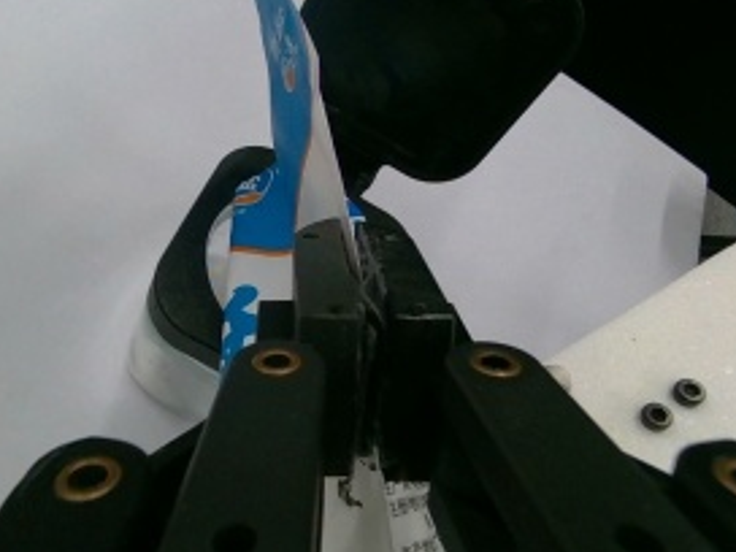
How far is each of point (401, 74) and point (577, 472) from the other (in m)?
0.147

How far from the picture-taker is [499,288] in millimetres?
326

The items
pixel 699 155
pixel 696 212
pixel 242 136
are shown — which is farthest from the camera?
pixel 699 155

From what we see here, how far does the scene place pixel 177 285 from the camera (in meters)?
0.160

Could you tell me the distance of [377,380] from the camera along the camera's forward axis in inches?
3.46

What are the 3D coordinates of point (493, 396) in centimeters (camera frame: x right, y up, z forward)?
(1.4, -1.4, 7.1)

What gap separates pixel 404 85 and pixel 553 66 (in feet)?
0.139

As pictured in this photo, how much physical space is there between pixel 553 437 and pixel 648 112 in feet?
1.858

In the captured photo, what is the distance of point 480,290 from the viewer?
12.57 inches

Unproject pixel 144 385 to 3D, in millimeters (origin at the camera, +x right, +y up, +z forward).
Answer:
(-85, -42, 216)

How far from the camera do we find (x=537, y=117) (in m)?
0.404

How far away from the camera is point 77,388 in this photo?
21.0 centimetres

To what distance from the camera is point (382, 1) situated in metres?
0.171

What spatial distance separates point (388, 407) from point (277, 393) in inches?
0.90

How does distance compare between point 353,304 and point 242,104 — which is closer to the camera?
point 353,304

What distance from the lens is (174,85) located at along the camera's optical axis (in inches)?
11.32

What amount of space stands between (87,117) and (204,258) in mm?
142

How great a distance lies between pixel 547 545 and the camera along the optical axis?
0.176 ft

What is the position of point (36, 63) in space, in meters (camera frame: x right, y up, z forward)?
(-0.157, 0.101, 0.258)

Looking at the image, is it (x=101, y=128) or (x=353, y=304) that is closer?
(x=353, y=304)

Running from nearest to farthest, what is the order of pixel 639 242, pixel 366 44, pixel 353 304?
pixel 353 304, pixel 366 44, pixel 639 242

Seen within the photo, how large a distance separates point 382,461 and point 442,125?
0.419 feet

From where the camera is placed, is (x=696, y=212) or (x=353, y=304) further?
(x=696, y=212)
